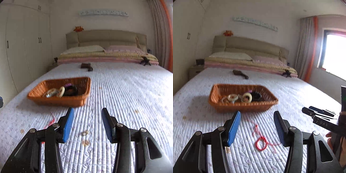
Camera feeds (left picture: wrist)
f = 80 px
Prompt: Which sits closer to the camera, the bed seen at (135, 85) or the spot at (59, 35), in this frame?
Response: the bed seen at (135, 85)

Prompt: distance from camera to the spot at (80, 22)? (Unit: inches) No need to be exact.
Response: around 58 in

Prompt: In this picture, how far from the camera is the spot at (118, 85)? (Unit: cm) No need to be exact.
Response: around 44 cm

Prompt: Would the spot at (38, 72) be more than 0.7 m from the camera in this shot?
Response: yes

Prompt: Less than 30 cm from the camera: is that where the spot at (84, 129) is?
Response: yes

